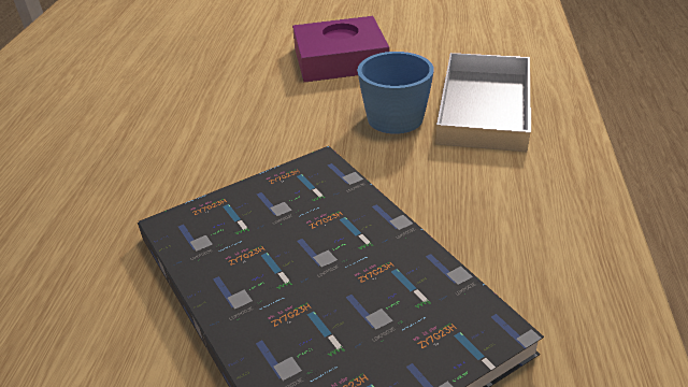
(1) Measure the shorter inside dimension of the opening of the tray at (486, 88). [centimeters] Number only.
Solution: 7.2
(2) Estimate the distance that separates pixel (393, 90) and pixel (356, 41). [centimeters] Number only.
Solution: 14.0
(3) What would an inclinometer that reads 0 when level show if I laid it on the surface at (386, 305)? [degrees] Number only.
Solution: 0
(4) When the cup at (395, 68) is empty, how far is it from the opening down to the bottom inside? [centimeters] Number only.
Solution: 4.7
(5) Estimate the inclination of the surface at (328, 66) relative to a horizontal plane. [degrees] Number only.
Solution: 90
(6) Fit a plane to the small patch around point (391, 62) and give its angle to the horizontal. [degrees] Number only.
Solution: 84
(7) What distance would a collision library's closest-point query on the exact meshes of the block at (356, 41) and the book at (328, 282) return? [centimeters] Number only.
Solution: 13.8
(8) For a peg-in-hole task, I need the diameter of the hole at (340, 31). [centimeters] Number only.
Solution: 3.8
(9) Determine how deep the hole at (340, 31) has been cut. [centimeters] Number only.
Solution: 0.7
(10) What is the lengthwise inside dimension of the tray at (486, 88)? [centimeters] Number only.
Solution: 12.7
